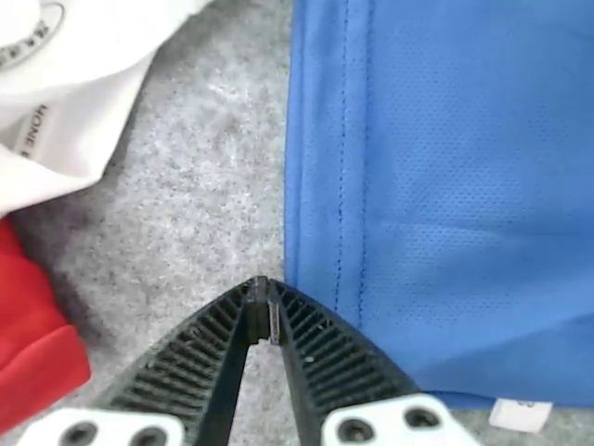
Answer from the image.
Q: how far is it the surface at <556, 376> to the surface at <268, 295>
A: 8.6 centimeters
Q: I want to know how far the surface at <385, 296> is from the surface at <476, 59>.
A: 7.4 centimeters
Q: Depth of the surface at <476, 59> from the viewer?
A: 12.2 centimeters
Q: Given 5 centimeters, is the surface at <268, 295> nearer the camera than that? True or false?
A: false
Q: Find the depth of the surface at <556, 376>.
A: 12.1 centimeters
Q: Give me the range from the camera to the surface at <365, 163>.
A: 12.6 centimeters
